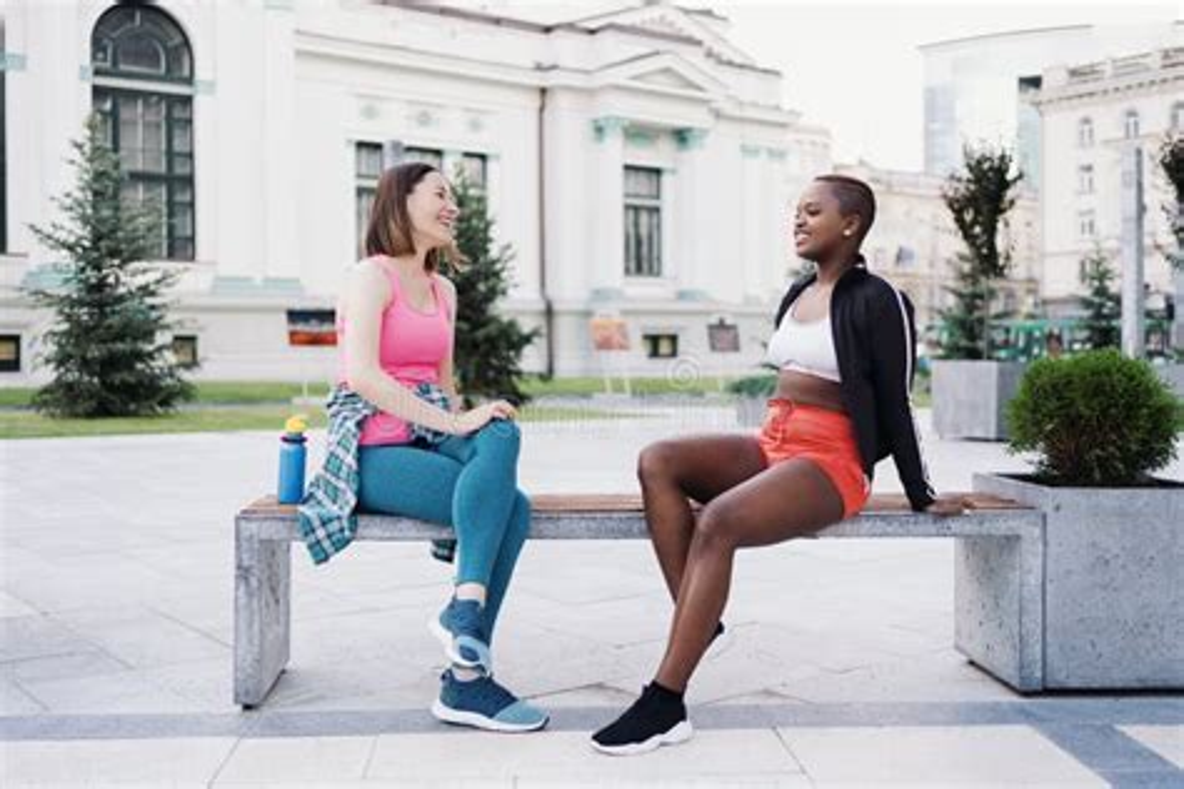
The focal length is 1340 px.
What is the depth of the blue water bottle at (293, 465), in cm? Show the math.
Endpoints: (295, 415), (290, 505)
Real span ~ 29.8 cm
Apparent span = sqrt((295 - 290)**2 + (505 - 415)**2) = 90 px
Depth = focal length * real span / apparent span = 1340 * 29.8 / 90 = 443.7 cm
